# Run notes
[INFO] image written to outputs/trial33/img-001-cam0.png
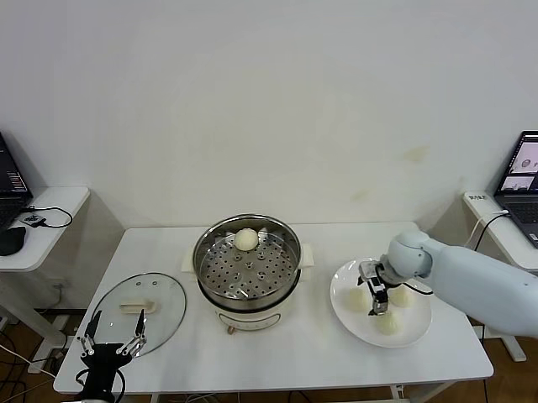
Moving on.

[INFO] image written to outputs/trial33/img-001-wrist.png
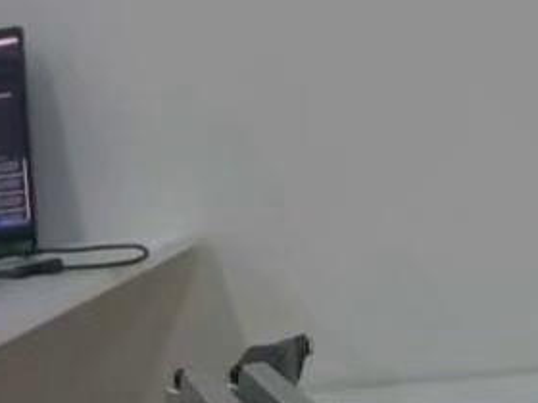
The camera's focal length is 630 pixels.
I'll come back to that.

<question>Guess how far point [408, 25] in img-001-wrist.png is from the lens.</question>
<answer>Approximately 67.1 centimetres.</answer>
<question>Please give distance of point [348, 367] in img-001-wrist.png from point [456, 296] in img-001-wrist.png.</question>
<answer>Approximately 15.5 centimetres.</answer>
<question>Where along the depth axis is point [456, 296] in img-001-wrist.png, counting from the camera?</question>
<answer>Approximately 68.9 centimetres.</answer>
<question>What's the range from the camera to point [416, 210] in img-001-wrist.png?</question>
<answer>Approximately 69.2 centimetres.</answer>
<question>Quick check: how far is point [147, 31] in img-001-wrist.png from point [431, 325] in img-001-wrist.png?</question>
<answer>Approximately 47.1 centimetres.</answer>
